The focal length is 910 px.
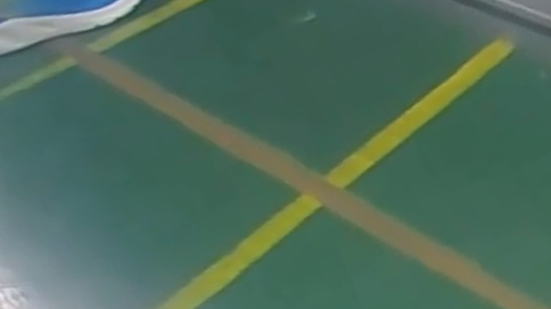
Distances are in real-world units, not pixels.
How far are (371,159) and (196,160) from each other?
171 millimetres

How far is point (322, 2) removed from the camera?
113.3cm

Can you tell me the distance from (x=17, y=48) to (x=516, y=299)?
0.625 meters

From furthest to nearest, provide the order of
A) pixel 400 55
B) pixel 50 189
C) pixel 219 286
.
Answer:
1. pixel 400 55
2. pixel 50 189
3. pixel 219 286

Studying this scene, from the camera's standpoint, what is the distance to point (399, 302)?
740mm

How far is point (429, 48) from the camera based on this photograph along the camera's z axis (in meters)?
1.081

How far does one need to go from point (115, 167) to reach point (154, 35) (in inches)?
9.80

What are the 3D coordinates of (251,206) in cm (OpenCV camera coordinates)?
(-2.2, 4.7, 83.0)

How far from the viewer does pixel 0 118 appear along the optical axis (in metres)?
0.940

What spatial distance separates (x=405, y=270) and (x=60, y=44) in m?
0.509

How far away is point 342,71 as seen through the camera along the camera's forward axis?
1086 mm

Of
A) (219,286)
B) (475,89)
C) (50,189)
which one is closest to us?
(219,286)

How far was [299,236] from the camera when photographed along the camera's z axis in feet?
2.612

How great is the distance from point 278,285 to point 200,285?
0.064m

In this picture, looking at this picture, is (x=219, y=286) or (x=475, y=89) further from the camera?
(x=475, y=89)

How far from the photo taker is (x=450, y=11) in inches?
43.41

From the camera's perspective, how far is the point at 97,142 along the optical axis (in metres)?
0.918

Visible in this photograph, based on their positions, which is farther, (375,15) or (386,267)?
(375,15)

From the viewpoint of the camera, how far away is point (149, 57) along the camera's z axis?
42.50 inches

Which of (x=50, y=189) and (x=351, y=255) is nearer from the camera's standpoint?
(x=351, y=255)

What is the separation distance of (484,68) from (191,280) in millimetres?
442

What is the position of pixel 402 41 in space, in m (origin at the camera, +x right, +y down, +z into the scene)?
(0.152, -0.136, 1.091)

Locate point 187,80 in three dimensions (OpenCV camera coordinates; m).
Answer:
(-0.105, -0.088, 1.079)
